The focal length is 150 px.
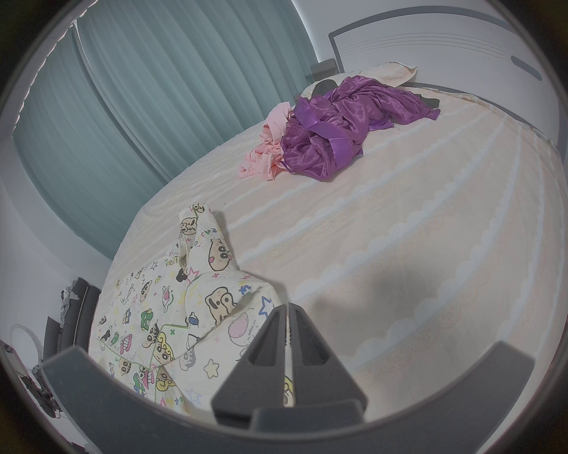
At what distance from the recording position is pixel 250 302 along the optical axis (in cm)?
14.8

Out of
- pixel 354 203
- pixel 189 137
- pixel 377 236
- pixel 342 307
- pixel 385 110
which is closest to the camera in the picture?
pixel 342 307

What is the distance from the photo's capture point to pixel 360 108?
0.27 meters

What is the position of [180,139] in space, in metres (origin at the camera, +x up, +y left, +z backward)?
(0.760, 0.890, -1.044)

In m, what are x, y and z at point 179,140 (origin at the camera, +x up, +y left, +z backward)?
(0.751, 0.894, -1.048)

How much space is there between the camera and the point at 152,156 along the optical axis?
102.0 centimetres

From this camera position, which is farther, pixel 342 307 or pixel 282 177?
pixel 282 177

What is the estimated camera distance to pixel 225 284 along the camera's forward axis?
0.486 ft

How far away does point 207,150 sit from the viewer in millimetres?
1201

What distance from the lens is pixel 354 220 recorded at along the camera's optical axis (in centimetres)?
17.2

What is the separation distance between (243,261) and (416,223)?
216 millimetres

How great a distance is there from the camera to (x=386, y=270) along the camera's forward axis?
0.410ft

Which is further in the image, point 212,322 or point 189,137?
point 189,137

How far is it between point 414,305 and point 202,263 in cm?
23.8

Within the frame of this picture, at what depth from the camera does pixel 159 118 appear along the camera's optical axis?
862mm

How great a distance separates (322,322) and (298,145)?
284 mm

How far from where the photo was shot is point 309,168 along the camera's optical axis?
25.2cm

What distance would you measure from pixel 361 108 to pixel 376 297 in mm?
377

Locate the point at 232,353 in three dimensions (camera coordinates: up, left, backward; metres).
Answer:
(-0.131, 0.053, -0.125)

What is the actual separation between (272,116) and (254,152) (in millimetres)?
104

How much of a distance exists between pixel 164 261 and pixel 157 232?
0.684 ft

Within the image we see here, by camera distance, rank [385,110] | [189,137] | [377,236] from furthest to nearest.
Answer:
[189,137]
[385,110]
[377,236]

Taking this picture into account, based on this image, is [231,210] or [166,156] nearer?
[231,210]
